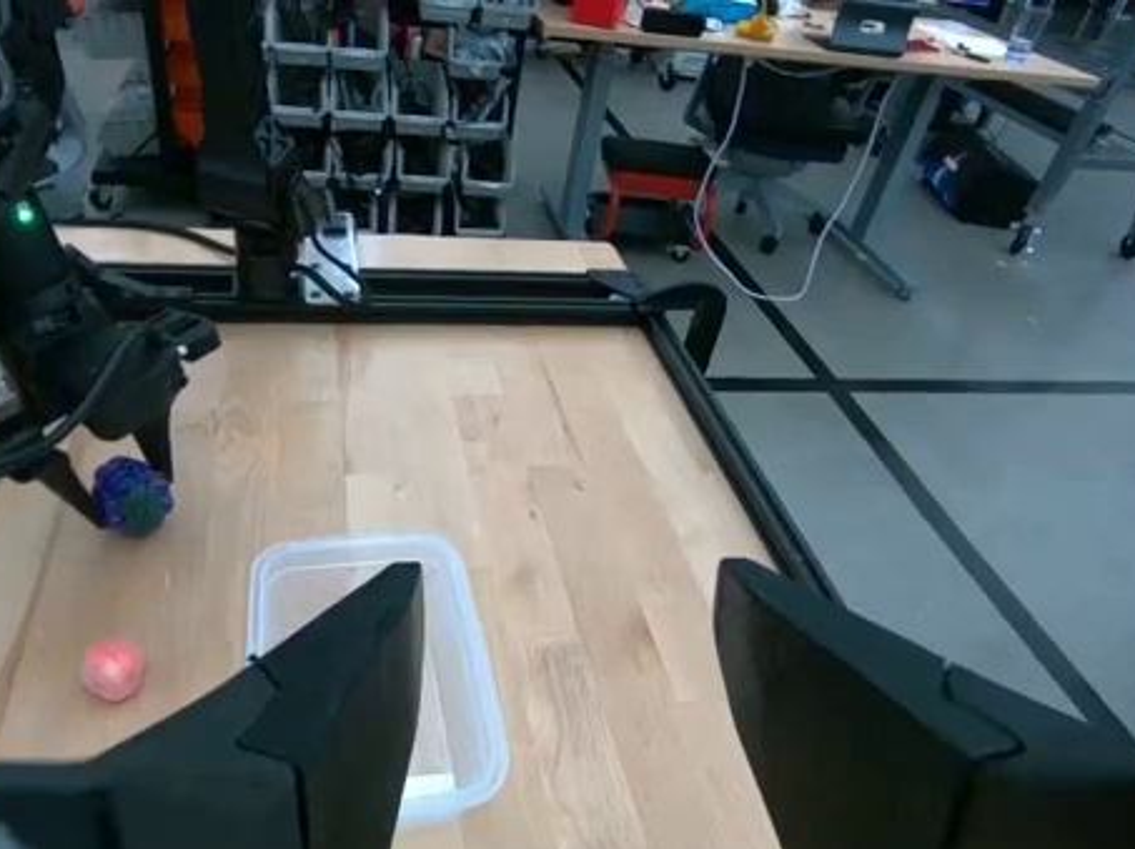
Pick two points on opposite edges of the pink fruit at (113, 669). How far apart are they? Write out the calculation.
Real span: about 3.2 cm
Edges: (103, 699), (123, 640)
Span in pixels = sqrt((123 - 103)^2 + (699 - 640)^2) = 62 px
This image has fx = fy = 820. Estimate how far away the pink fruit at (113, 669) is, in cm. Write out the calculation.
Distance from the camera = focal length * real span / span in pixels = 820 * 3.2 / 62 = 42.3 cm
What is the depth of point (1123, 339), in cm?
285.7
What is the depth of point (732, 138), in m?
2.849
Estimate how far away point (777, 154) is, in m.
2.873
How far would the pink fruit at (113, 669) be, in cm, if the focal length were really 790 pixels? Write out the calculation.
Distance from the camera = focal length * real span / span in pixels = 790 * 3.2 / 62 = 40.8 cm
